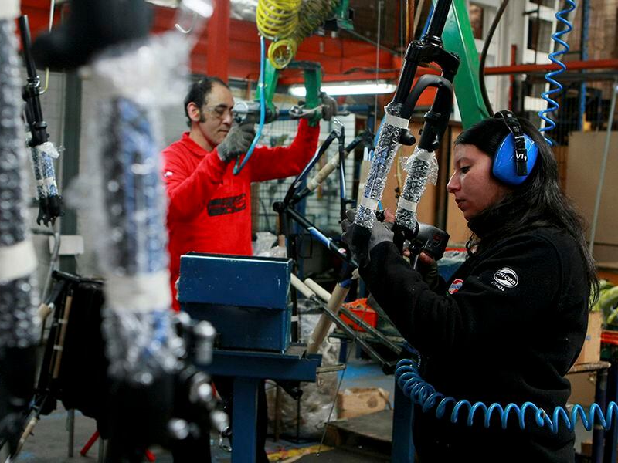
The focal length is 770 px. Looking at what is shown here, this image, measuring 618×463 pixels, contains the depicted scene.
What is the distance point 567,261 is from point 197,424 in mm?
1214

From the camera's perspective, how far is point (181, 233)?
9.39 feet

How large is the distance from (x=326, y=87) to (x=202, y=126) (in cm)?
405

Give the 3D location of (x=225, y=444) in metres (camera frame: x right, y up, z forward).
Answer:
(-0.34, -0.87, 3.16)

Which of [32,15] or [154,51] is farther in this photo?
[32,15]

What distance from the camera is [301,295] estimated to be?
6795 mm

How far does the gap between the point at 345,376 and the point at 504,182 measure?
4085mm

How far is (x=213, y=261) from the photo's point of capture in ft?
7.43

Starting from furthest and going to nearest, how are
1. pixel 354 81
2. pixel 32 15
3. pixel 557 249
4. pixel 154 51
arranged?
pixel 354 81, pixel 32 15, pixel 557 249, pixel 154 51

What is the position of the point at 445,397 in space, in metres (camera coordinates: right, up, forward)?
(0.32, -0.39, 1.79)

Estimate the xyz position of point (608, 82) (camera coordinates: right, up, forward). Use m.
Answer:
(3.29, 1.63, 8.40)

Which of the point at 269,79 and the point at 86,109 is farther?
the point at 86,109

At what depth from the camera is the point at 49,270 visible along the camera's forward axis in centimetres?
597

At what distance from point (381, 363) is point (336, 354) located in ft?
4.81

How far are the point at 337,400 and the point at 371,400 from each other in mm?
217

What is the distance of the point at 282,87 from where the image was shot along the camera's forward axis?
7682mm

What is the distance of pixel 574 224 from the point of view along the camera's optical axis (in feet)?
6.04

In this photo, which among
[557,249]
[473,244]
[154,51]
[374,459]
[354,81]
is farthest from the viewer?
[354,81]

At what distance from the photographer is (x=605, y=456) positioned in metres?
3.25

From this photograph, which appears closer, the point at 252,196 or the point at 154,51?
the point at 154,51

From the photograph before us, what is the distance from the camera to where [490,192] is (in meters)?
1.83

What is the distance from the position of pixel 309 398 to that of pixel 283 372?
1.85 metres

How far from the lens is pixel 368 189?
147cm
